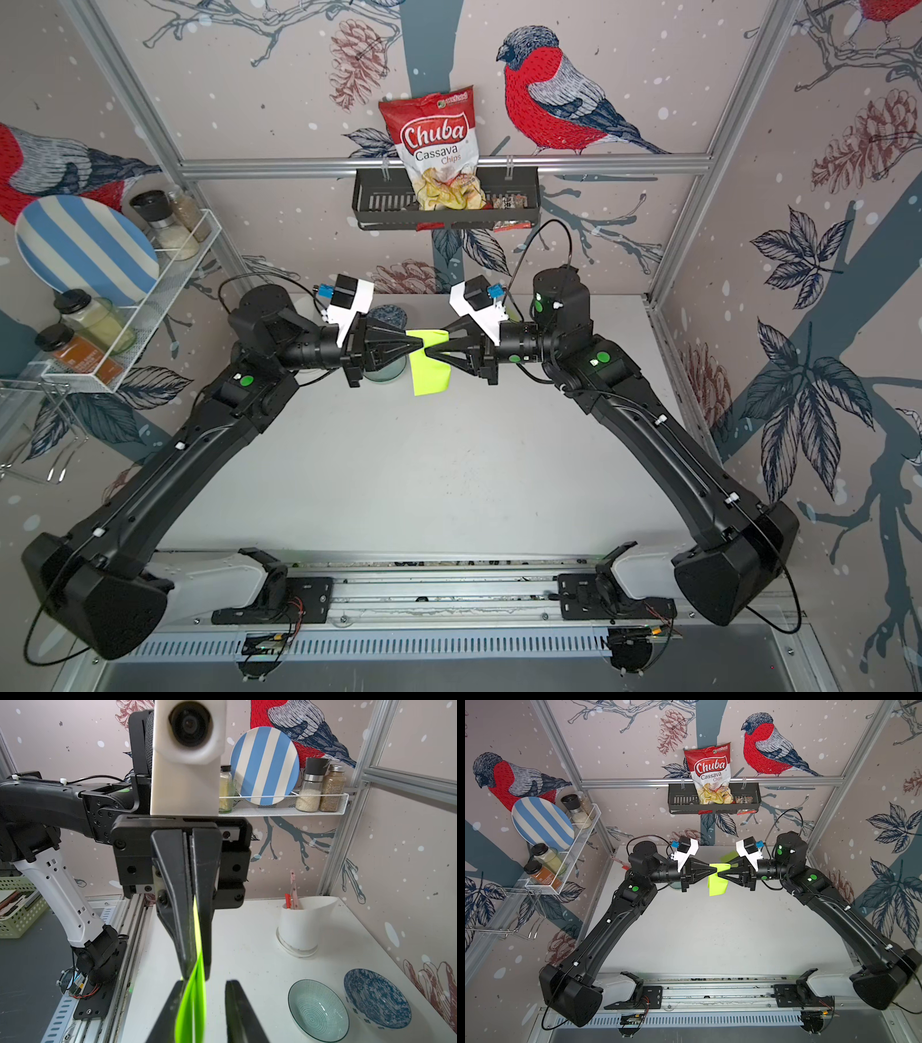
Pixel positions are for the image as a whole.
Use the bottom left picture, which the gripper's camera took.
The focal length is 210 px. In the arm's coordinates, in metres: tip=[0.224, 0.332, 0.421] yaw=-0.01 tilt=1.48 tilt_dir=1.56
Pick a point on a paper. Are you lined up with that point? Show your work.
Paper: pixel (189, 1008)
Spot straight below the gripper: (206, 989)
Gap right in the picture ≈ -0.007 m
Gap up in the picture ≈ -0.018 m
Picture right, in the arm's axes = (cos(yaw), sin(yaw)) = (cos(-0.01), sin(-0.01)) = (1.000, -0.010)
Picture up, in the arm's axes = (-sin(yaw), cos(yaw)) = (0.010, 1.000)
Move = gap right × picture right + gap up × picture up = -0.007 × (1.000, -0.010) + (-0.018) × (0.010, 1.000) = (-0.007, -0.018) m
Goal = tip + move = (0.224, 0.332) + (-0.007, -0.018) = (0.217, 0.314) m
Length of the move = √((-0.007)² + (-0.018)²) = 0.019 m
Lined up (within 0.02 m)? 0.019 < 0.02, so yes
